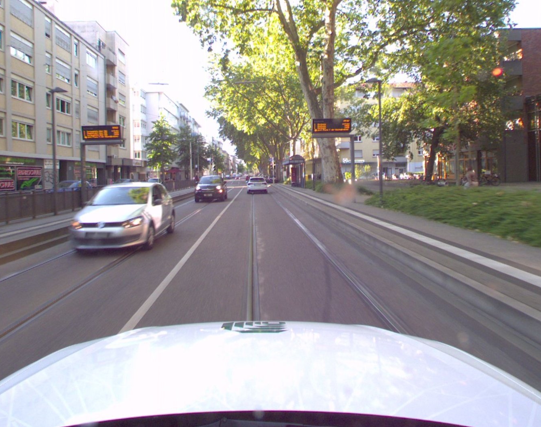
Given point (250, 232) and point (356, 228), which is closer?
point (356, 228)

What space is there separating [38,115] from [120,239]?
25995 mm

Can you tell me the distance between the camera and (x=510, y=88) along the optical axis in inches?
1431

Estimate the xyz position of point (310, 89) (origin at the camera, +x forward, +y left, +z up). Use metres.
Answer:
(24.95, -2.53, 7.98)

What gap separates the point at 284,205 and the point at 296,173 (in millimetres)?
21494

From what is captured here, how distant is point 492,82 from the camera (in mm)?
30324

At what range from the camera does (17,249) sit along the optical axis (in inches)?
309

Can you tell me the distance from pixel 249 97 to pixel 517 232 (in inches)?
1658

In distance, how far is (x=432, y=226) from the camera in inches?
345

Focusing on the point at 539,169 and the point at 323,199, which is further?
the point at 539,169

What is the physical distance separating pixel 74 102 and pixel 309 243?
3320 cm

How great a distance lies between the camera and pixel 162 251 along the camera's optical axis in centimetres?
807

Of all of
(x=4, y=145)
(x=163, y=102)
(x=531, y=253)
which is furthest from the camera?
(x=163, y=102)

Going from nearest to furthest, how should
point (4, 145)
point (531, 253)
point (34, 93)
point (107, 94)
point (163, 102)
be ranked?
1. point (531, 253)
2. point (4, 145)
3. point (34, 93)
4. point (107, 94)
5. point (163, 102)

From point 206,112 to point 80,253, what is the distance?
227 ft

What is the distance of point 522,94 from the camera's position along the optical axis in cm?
3464

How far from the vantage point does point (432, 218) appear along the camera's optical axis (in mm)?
10365

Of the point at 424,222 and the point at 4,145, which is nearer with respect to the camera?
the point at 424,222

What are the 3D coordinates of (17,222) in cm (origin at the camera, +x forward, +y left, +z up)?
(1171, 780, -27)

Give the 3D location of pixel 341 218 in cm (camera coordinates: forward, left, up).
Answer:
(1047, -183, -9)

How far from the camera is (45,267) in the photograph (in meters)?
6.94

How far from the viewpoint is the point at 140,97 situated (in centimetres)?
6563

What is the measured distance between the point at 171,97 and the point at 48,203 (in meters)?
67.1
